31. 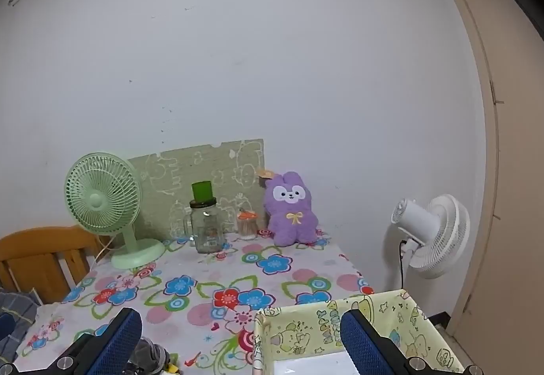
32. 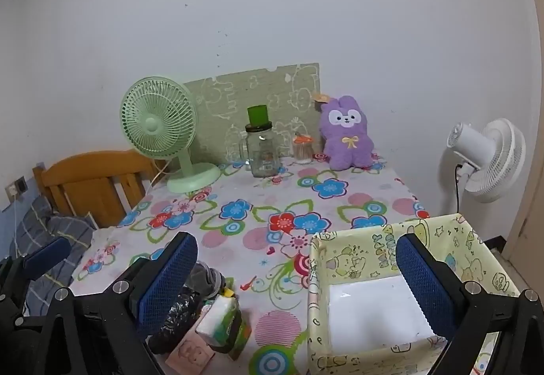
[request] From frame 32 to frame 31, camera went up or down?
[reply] up
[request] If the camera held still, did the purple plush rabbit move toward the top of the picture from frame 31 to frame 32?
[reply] yes
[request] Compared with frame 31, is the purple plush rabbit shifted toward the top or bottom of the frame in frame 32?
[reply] top
